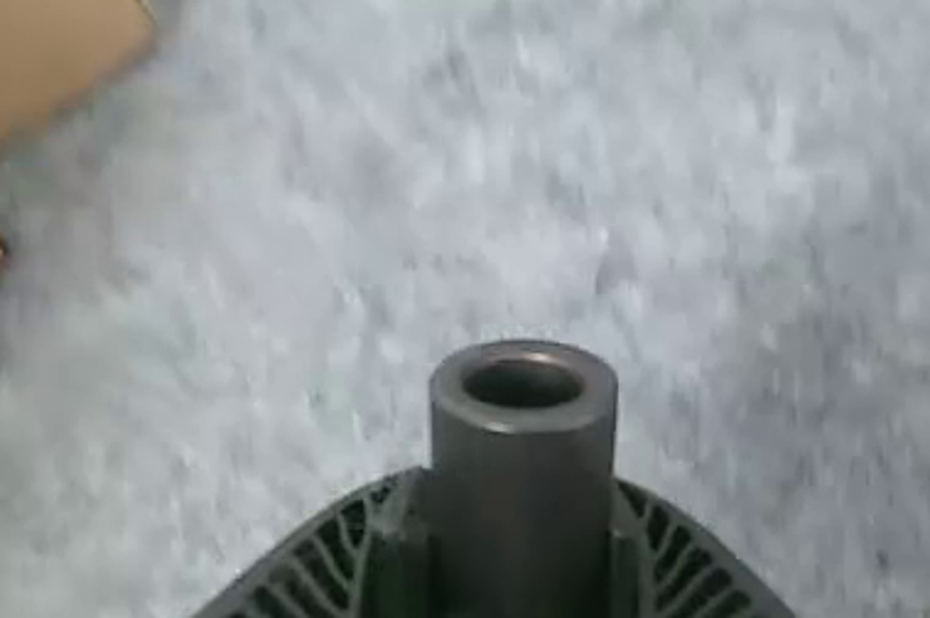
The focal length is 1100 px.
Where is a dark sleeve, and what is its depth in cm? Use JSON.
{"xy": [523, 513], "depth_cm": 11.3}
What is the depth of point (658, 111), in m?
0.260
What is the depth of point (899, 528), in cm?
21.8
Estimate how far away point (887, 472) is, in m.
0.222
